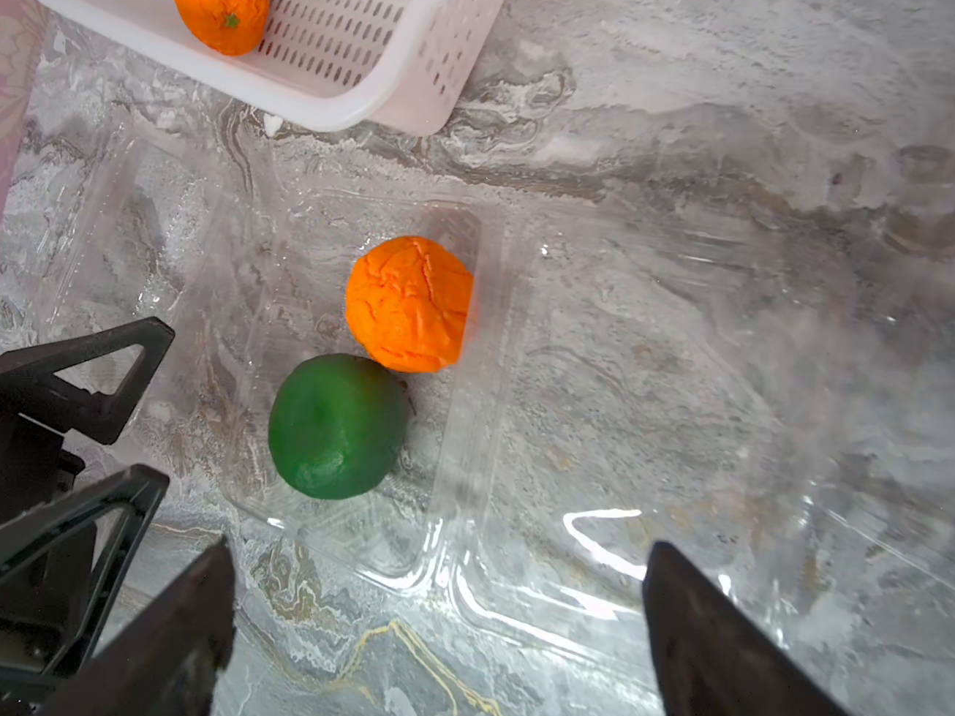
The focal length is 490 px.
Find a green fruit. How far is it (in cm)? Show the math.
Position in the image: (340, 414)
Endpoints: (271, 411), (403, 442)
Size in the image = sqrt((403 - 271)^2 + (442 - 411)^2) = 136 px
Physical size: about 7.0 cm
Depth = focal length * physical size / size in the image = 490 * 7.0 / 136 = 25.2 cm
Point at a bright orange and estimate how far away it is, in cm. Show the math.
Position in the image: (409, 286)
Endpoints: (394, 370), (419, 237)
Size in the image = sqrt((419 - 394)^2 + (370 - 237)^2) = 135 px
Physical size: about 6.2 cm
Depth = focal length * physical size / size in the image = 490 * 6.2 / 135 = 22.5 cm
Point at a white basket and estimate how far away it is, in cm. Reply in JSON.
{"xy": [336, 2], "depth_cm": 35.7}
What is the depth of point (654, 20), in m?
0.259
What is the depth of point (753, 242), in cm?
22.4
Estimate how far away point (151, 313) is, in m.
0.402
